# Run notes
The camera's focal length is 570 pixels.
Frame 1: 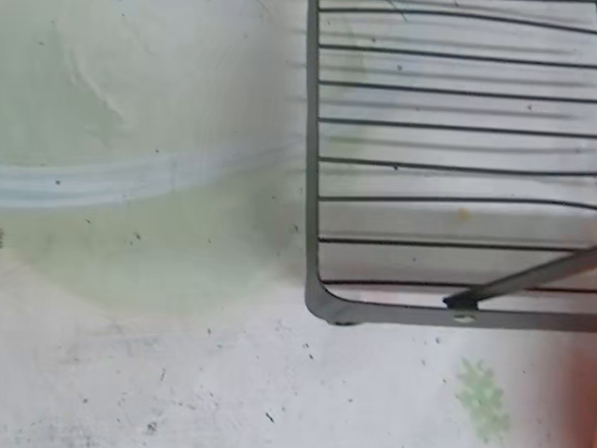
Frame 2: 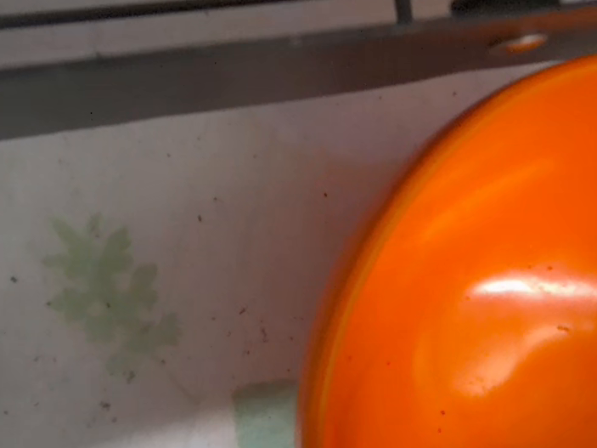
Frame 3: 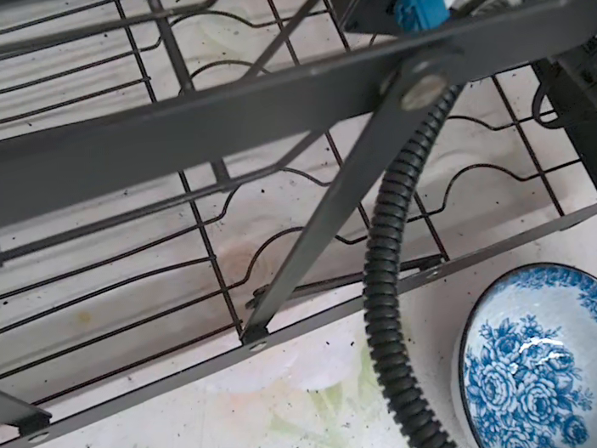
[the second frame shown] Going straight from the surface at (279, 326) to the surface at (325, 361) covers 59 mm.
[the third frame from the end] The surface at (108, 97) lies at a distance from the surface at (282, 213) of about 99 mm.
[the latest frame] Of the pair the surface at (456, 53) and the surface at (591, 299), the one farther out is the surface at (591, 299).
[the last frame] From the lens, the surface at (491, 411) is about 323 mm away.
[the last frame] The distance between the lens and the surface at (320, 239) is 165 mm.
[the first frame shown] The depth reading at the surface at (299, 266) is 268 mm.
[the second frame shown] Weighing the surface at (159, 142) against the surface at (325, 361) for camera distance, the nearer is the surface at (325, 361).
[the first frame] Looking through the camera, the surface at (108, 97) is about 278 mm away.
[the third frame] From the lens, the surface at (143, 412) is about 294 mm away.
